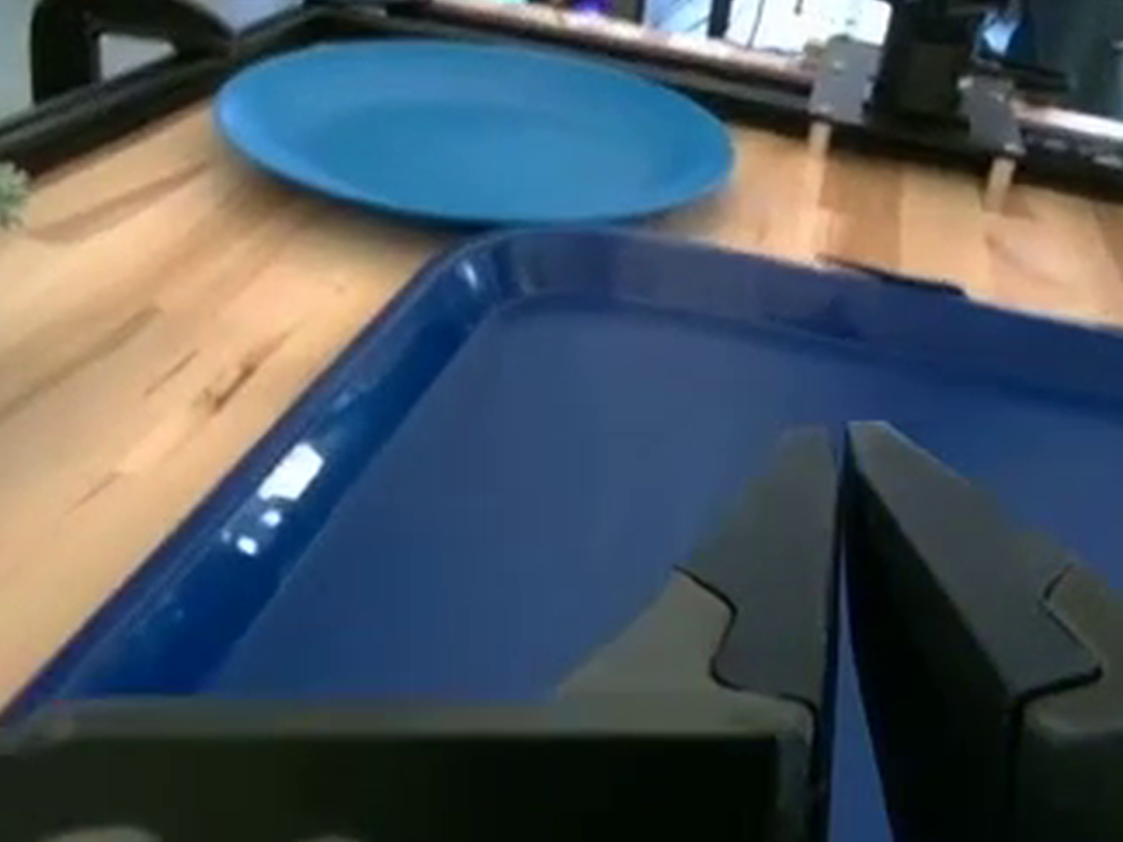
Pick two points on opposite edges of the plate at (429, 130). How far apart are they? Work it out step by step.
Actual span ≈ 23.6 cm
Edges: (219, 121), (730, 146)
Apparent span = √((730 - 219)² + (146 - 121)²) = 512 px
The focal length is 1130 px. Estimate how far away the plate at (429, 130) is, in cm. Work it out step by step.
Distance from the camera = focal length × actual span / apparent span = 1130 × 23.6 / 512 = 52.1 cm
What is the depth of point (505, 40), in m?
0.711
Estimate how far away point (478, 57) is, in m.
0.637
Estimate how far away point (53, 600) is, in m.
0.267
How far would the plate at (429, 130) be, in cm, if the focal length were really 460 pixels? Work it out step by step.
Distance from the camera = focal length × actual span / apparent span = 460 × 23.6 / 512 = 21.2 cm
